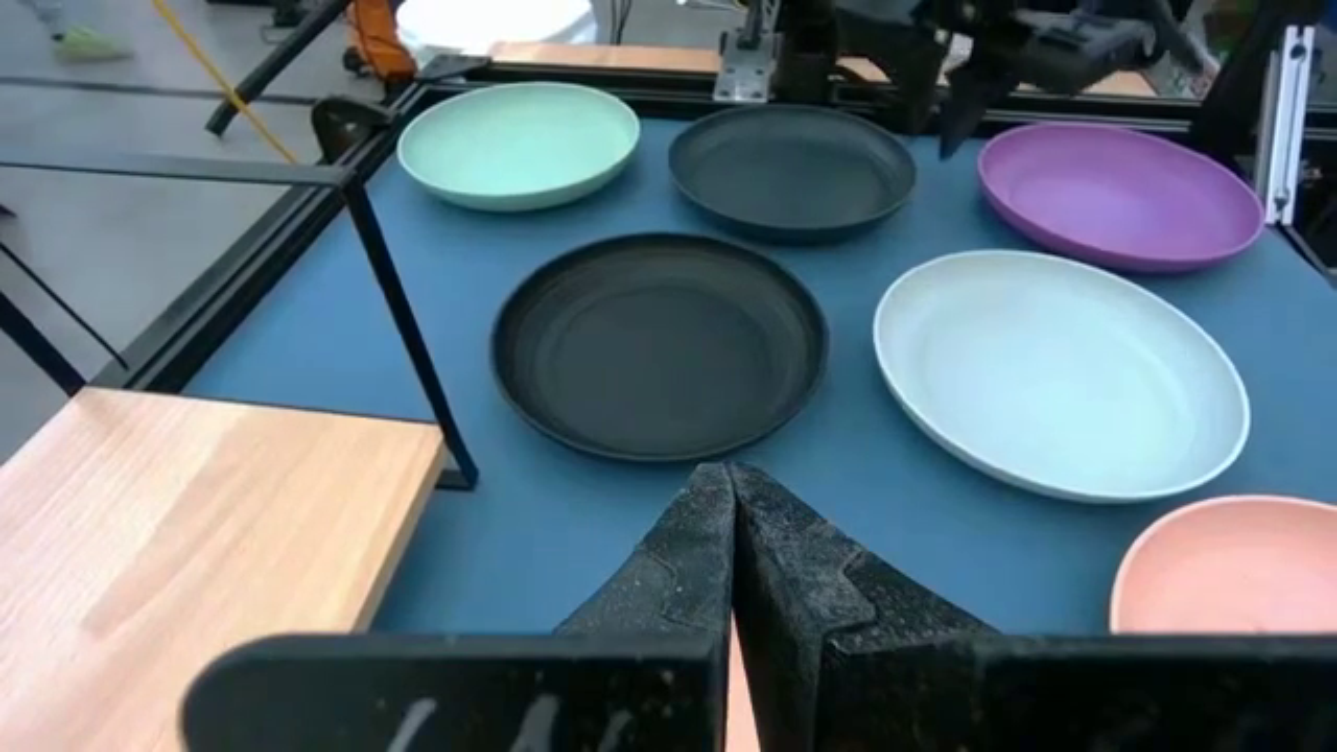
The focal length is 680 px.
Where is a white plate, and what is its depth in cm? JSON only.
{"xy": [1056, 374], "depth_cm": 39.5}
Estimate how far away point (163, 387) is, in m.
0.387
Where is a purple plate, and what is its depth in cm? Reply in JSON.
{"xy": [1120, 199], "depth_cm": 53.3}
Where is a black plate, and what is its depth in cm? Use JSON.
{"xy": [661, 333], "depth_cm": 42.3}
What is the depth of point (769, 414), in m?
0.372
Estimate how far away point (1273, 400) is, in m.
0.384
